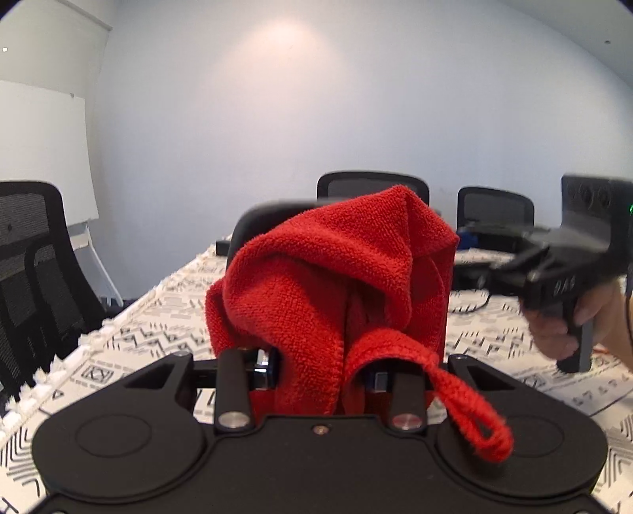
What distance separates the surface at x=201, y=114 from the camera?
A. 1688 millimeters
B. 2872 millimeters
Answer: A. 1688 millimeters
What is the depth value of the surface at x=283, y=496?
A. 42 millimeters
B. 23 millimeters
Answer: A. 42 millimeters
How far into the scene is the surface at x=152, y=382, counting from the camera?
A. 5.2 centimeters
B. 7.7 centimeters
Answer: B. 7.7 centimeters
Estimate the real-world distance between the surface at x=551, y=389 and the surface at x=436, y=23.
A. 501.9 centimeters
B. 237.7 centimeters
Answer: B. 237.7 centimeters
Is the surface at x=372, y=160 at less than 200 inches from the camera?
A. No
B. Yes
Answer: B. Yes
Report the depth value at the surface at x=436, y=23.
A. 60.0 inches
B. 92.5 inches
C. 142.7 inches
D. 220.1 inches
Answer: A. 60.0 inches
